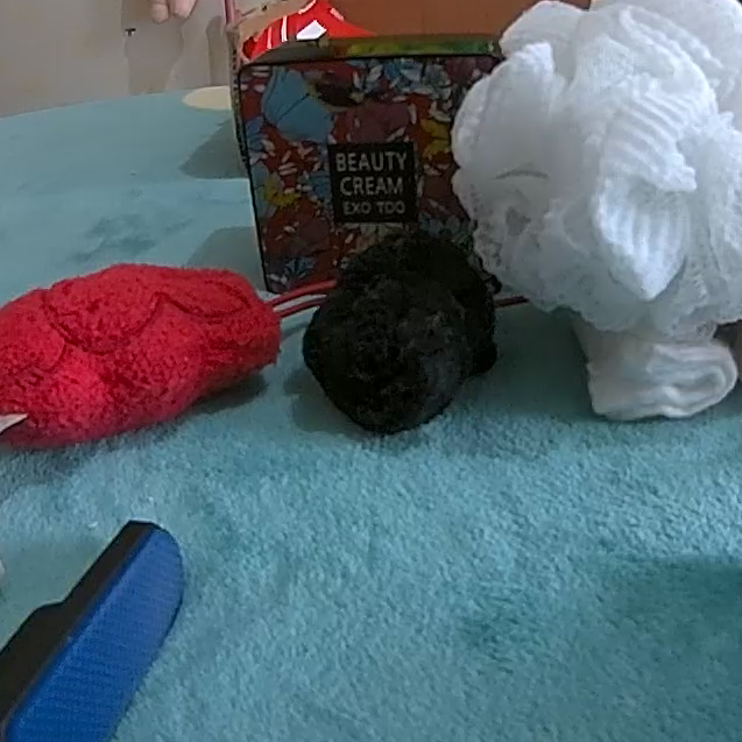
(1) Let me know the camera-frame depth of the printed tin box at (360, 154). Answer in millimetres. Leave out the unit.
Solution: 179
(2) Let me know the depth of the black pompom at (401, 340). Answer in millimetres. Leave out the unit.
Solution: 137
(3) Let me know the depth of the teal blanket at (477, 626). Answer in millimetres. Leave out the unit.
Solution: 102
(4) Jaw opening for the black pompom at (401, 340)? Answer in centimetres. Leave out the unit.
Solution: 4.1
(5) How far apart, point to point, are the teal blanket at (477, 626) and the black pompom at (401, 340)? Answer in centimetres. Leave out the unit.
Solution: 5.7
